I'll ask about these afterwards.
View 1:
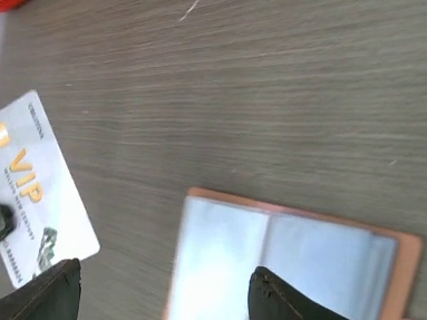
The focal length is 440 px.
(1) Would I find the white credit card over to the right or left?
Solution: Left
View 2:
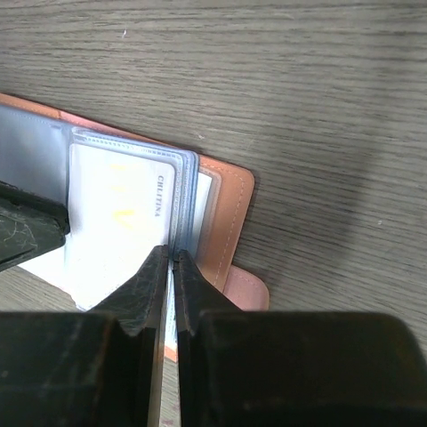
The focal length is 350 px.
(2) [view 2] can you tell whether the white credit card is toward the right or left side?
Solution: Left
